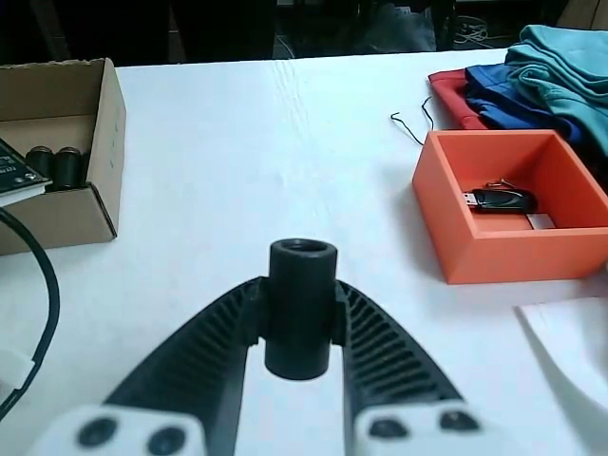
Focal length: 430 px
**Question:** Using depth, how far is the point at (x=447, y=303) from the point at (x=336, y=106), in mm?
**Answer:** around 220 mm

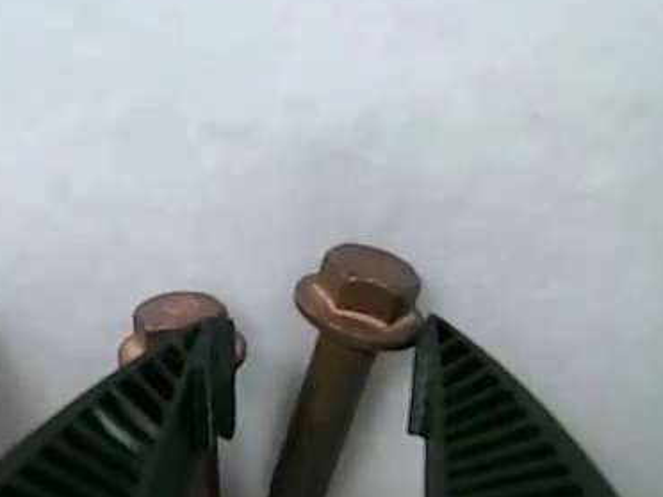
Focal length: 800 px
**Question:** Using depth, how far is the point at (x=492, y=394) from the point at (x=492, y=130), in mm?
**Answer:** around 43 mm

